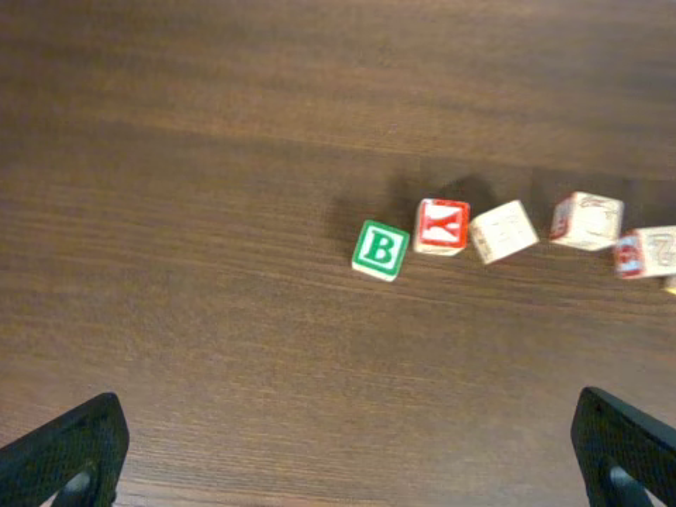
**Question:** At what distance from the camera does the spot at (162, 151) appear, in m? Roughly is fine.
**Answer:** 0.35

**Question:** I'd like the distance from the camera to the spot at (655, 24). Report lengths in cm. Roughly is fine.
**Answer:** 34

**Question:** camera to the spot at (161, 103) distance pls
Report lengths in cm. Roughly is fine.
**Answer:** 35

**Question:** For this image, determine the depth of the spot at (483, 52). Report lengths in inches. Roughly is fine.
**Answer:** 14

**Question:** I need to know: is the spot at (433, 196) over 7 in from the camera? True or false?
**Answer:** True

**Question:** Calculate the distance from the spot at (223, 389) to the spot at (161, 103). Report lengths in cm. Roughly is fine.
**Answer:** 22

